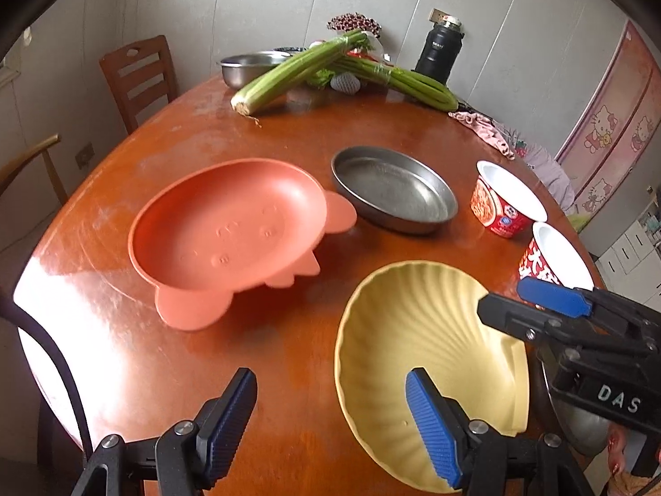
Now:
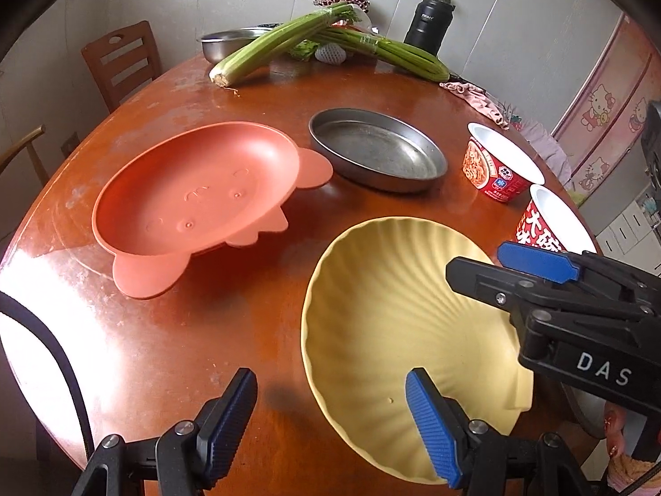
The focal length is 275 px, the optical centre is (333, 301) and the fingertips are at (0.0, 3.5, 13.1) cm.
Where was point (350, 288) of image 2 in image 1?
[372, 325]
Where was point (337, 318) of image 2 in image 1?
[362, 353]
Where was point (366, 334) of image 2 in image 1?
[386, 366]
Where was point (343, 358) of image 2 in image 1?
[367, 388]
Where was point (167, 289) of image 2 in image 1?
[211, 324]
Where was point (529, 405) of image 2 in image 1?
[525, 427]
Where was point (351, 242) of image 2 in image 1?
[374, 285]
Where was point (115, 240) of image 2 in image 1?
[153, 270]
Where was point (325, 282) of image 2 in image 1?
[353, 322]
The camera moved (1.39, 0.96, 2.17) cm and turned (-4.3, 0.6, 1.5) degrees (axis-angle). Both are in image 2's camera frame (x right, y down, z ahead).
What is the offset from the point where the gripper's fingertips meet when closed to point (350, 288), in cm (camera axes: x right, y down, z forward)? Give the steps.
Same point in image 1: (372, 325)
Lens distortion: small
Without the rotation = (372, 325) rotated by (4.3, -0.6, -1.5) degrees = (369, 303)
Parallax in x = 369 - 350 = 19 px
Pixels from centre = 369 - 333 = 36 px
Depth = (focal length · move right - pixels from centre · move ahead) / parallax = (275 · 1.39 - 36 · 2.17) / 19 = (382.25 - 78.12) / 19 = 304.13 / 19 = 16.0 cm
Right of the camera = (x - centre x) · depth / focal length = (350 - 333) · 16.0 / 275 = 1.0 cm
Down from the camera = (y - centre y) · depth / focal length = (288 - 301) · 16.0 / 275 = -0.8 cm
Offset = (right, down, depth) - fingertips = (1.0, -0.8, 16.0) - (0.0, 3.5, 13.1) = (1.0, -4.3, 2.9) cm
Is that point where the fingertips would close? no
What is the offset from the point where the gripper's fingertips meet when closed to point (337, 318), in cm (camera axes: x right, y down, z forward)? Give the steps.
Same point in image 1: (362, 353)
Lens distortion: small
Without the rotation = (362, 353) rotated by (4.3, -0.6, -1.5) degrees = (360, 331)
Parallax in x = 360 - 337 = 23 px
Pixels from centre = 360 - 333 = 27 px
Depth = (focal length · move right - pixels from centre · move ahead) / parallax = (275 · 1.39 - 27 · 2.17) / 23 = (382.25 - 58.59) / 23 = 323.66 / 23 = 14.1 cm
Right of the camera = (x - centre x) · depth / focal length = (337 - 333) · 14.1 / 275 = 0.2 cm
Down from the camera = (y - centre y) · depth / focal length = (318 - 301) · 14.1 / 275 = 0.9 cm
Offset = (right, down, depth) - fingertips = (0.2, 0.9, 14.1) - (0.0, 3.5, 13.1) = (0.2, -2.6, 1.0) cm
Is that point where the fingertips would close? no
